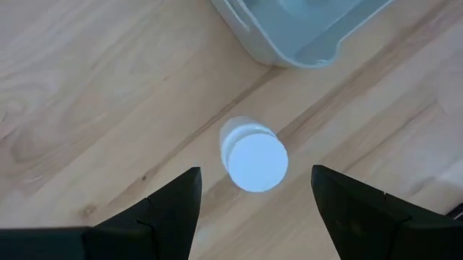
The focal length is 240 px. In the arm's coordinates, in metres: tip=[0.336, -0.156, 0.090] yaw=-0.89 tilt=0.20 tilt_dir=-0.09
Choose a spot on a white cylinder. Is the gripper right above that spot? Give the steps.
White cylinder: at (253, 151)
Spot straight below the gripper: (245, 157)
Error right in the image ≈ 0.004 m
Error up in the image ≈ 0.003 m
Image right, in the arm's axes = (cos(yaw), sin(yaw)) = (cos(-0.89), sin(-0.89)) = (0.629, -0.777)
Image up, in the arm's axes = (-sin(yaw), cos(yaw)) = (0.777, 0.629)
Move = error right × image right + error up × image up = 0.004 × (0.629, -0.777) + 0.003 × (0.777, 0.629) = (0.005, -0.001) m
New position = tip + move = (0.336, -0.156) + (0.005, -0.001) = (0.341, -0.157) m
Length of the move = √(0.005² + (-0.001)²) = 0.005 m
Lined up (within 0.02 m)? 0.005 < 0.02, so yes
